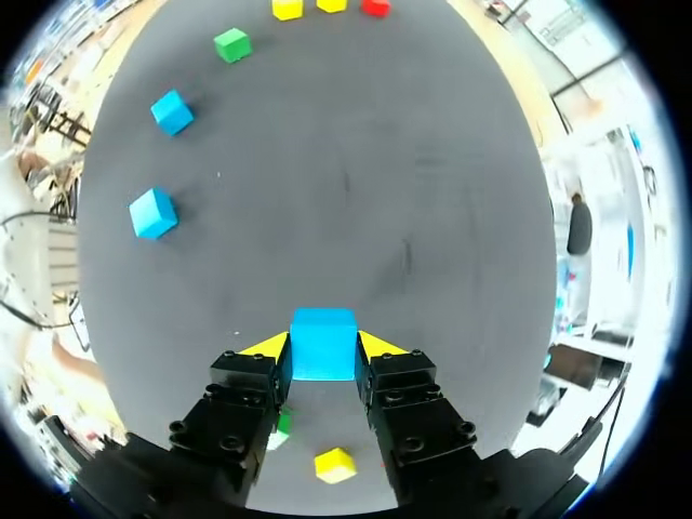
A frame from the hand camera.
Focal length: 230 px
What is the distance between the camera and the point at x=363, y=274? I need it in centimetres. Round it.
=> Approx. 18 cm
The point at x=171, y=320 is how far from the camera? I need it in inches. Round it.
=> Approx. 6 in
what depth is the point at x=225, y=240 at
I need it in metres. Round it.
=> Approx. 0.17 m
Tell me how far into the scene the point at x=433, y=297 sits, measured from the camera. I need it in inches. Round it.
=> Approx. 8 in
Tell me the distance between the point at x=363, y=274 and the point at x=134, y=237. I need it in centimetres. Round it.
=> Approx. 22 cm
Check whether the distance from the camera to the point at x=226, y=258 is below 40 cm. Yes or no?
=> Yes
